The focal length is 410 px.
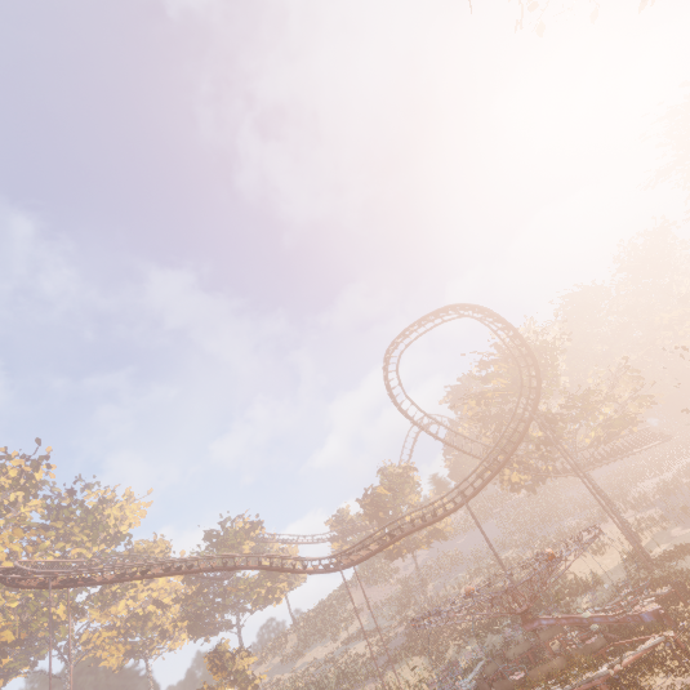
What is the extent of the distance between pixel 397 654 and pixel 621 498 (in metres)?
32.2

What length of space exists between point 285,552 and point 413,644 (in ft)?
130

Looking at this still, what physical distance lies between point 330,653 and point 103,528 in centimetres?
3304

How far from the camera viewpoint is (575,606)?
27634mm

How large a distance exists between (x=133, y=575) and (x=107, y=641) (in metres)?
30.7

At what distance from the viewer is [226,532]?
194ft

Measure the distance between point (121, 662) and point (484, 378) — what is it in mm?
59995

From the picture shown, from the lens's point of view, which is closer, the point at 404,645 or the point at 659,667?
the point at 659,667

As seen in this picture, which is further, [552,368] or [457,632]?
[552,368]

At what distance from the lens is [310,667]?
4982 cm

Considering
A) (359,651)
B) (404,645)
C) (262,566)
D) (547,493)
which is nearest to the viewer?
(262,566)

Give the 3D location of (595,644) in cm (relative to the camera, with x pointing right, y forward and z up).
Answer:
(921, 1593, -1104)

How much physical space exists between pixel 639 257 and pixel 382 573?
63.9 metres

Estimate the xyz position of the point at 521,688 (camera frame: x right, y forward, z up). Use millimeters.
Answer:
(6290, 15383, -12270)

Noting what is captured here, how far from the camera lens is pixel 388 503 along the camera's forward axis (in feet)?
167

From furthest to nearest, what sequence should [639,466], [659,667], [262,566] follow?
[639,466] → [262,566] → [659,667]

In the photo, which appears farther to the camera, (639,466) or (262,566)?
(639,466)

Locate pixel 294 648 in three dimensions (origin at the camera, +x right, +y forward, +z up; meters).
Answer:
(-6.92, 56.61, -40.83)

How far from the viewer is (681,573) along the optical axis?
73.2 feet

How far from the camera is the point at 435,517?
30817 mm

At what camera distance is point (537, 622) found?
18.9 m

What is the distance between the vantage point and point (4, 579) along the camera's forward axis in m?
32.7

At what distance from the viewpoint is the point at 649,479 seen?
51.5m
